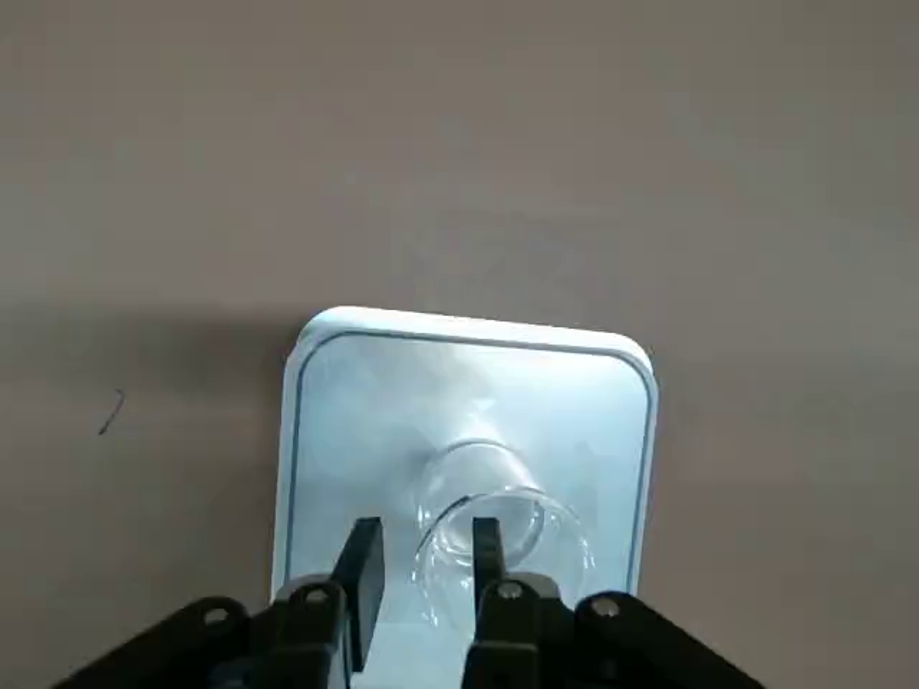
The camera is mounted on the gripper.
**Question:** With respect to the gripper, is the white electronic scale @ <322, 460> located on the left or on the right?
**Answer:** left

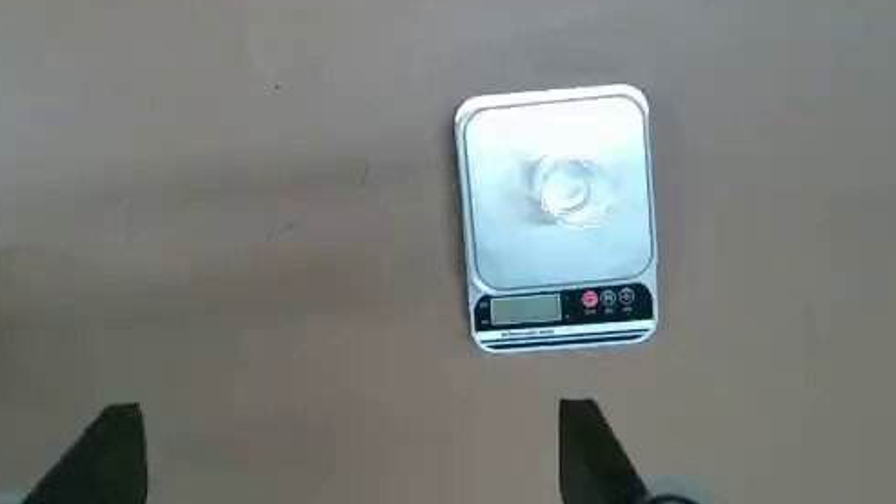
**Question:** With respect to the gripper, is the white electronic scale @ <557, 217> located on the left or on the right?
**Answer:** right

